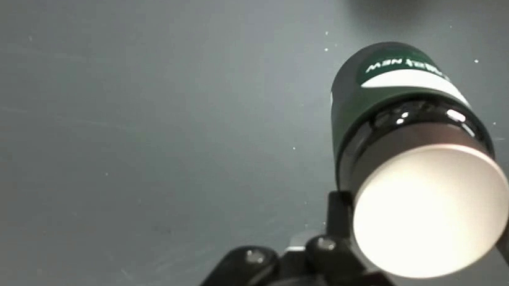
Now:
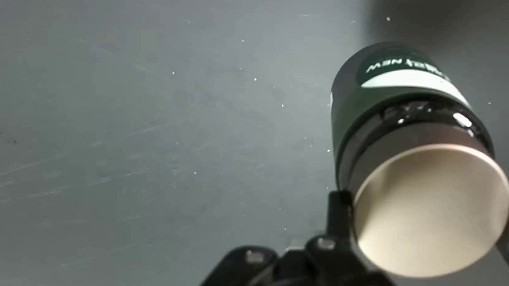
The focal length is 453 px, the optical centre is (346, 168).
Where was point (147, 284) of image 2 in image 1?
out of view
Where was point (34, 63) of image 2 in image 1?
[179, 167]
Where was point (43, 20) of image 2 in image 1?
[181, 132]
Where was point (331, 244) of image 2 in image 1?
on the gripper
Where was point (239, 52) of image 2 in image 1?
hidden
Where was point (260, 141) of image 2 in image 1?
hidden
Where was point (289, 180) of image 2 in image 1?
hidden
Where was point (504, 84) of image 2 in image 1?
out of view
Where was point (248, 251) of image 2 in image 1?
on the gripper
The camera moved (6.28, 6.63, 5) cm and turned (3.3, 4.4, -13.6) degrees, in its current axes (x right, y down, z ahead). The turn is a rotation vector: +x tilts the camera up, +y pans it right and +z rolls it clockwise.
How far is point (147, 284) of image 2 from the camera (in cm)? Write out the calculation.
Match in image 1: out of view, so can't triangulate
Estimated depth ≈ 46.4 cm
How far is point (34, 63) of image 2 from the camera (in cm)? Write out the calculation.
Match in image 1: (179, 167)
Lens distortion: small
Corrected for the turn = (179, 167) rotated by (-3.3, -4.4, 13.6) degrees = (141, 149)
Parallax in x = 141 − 34 = 107 px
Pixels from centre = 141 − 346 = -205 px
Depth = (focal length × move right − pixels from centre × move ahead) ÷ parallax = (453 × 6.28 − (-205) × 5) ÷ 107 = (2844.84 − (-1025)) ÷ 107 = 3869.84 ÷ 107 = 36.2 cm
